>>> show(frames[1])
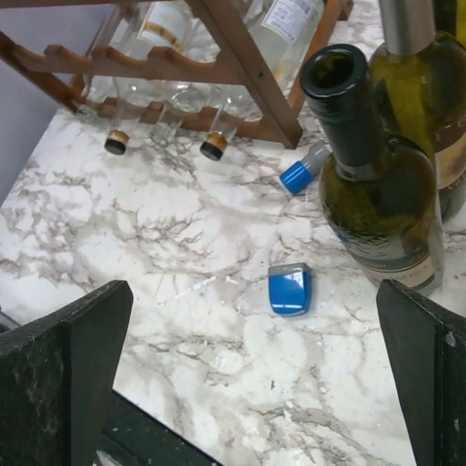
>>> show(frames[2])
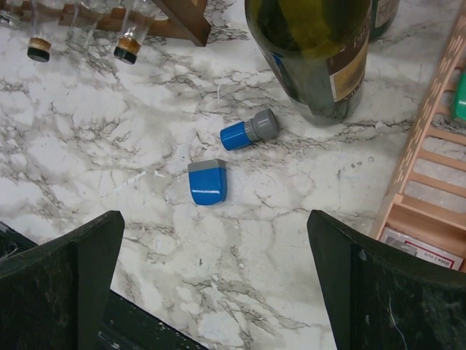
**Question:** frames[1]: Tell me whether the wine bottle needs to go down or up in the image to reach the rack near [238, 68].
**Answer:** Up.

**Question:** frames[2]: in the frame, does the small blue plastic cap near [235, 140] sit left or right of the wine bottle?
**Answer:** Left.

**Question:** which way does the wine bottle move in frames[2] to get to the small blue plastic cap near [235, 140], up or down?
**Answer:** Down.

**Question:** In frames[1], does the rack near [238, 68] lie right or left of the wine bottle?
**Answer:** Left.

